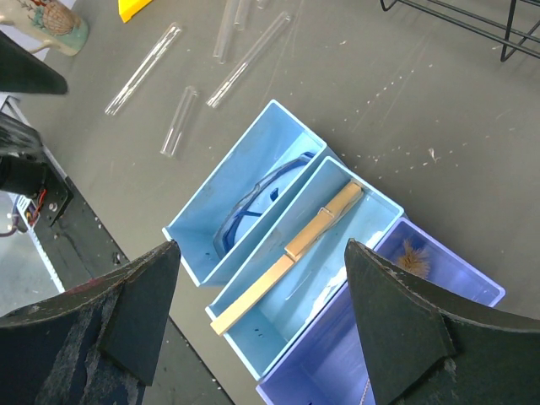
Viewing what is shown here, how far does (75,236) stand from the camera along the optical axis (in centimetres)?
51.7

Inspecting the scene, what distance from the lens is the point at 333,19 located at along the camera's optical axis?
0.37m

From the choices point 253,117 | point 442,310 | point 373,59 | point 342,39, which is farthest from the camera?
point 253,117

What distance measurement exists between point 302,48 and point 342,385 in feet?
1.16

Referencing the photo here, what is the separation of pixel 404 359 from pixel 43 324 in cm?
8.4

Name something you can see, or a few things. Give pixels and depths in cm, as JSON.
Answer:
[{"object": "tan wooden clamp", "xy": [291, 253], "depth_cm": 27.8}, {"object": "small brush", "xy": [412, 256], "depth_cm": 26.2}, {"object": "bins", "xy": [261, 245], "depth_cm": 27.5}]

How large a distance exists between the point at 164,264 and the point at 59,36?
66.8 cm

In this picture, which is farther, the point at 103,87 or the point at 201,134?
the point at 103,87

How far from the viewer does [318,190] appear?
28.0 cm

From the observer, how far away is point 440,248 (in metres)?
0.21

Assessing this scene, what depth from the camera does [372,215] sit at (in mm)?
302

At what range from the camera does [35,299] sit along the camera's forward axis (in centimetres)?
53.1

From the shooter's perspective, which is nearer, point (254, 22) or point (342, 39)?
point (342, 39)

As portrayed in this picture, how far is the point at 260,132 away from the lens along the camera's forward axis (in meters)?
0.31

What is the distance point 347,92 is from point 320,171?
129 millimetres

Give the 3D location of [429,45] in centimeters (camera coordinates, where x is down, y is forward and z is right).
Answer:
(-15.3, 31.4, 15.2)

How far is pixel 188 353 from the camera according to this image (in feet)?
1.22

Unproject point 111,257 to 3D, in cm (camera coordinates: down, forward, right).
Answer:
(7.4, 46.7, -22.5)
